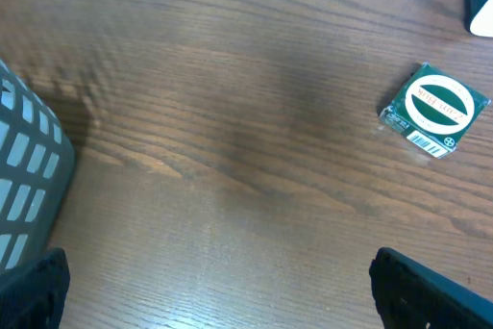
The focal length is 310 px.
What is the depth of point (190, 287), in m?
0.272
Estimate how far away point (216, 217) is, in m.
0.288
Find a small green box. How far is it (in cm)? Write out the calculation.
Location: (436, 107)
Opposite edges: (403, 88), (465, 130)
Size in pixels = √((465 − 403)² + (130 − 88)²) = 75 px
Real size ≈ 6.2 cm
Depth = focal length × real size / size in pixels = 310 × 6.2 / 75 = 25.6 cm
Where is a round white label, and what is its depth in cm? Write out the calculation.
Location: (438, 80)
Opposite edges: (405, 104), (474, 104)
Size in pixels = 474 − 405 = 69 px
Real size ≈ 5.7 cm
Depth = focal length × real size / size in pixels = 310 × 5.7 / 69 = 25.6 cm
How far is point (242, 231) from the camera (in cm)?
28.2
